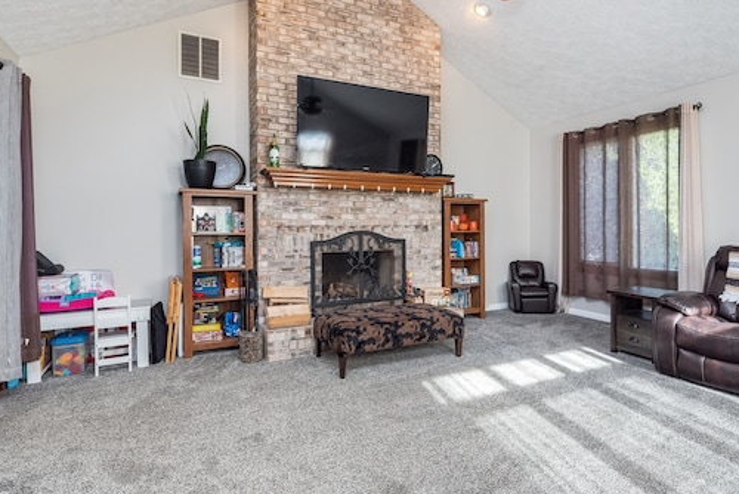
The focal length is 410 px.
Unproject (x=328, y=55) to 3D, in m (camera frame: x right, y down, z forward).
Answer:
(-0.43, -2.02, 4.20)

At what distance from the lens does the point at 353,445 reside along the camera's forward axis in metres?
2.26

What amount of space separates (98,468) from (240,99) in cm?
337

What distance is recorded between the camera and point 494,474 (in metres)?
2.00

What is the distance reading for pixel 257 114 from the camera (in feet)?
12.9

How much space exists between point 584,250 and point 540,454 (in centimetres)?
372

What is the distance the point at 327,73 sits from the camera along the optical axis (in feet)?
13.8

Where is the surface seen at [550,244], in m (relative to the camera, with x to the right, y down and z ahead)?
(2.53, -0.05, 5.76)

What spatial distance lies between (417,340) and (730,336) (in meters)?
2.16

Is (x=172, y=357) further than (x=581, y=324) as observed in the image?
No

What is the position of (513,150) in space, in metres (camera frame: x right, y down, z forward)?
(2.08, -1.41, 5.86)

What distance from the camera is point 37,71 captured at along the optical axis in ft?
11.5

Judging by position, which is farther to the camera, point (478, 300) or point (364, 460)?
point (478, 300)

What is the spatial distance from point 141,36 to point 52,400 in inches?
126

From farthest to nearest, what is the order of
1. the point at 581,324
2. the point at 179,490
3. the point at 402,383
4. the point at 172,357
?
the point at 581,324, the point at 172,357, the point at 402,383, the point at 179,490

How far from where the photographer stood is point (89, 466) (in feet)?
6.77

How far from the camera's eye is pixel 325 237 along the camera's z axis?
424 centimetres

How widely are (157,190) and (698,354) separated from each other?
470 cm

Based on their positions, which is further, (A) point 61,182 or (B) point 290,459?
(A) point 61,182

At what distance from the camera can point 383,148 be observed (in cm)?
430

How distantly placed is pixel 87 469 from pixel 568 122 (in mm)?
5909

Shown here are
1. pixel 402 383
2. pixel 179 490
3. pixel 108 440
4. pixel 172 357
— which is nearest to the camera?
pixel 179 490

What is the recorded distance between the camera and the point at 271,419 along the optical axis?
257 centimetres
